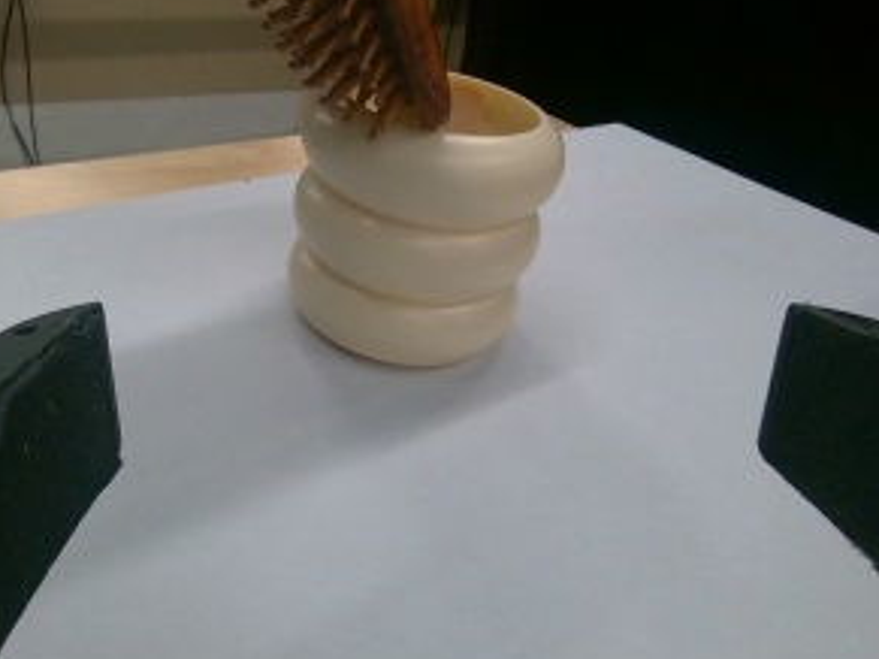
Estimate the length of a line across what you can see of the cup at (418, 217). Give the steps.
Actual span ≈ 9.8 cm
Edges: (294, 201), (539, 234)
Span in pixels = √((539 − 294)² + (234 − 201)²) = 247 px
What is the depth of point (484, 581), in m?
0.197
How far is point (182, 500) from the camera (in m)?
0.205
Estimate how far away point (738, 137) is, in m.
1.076
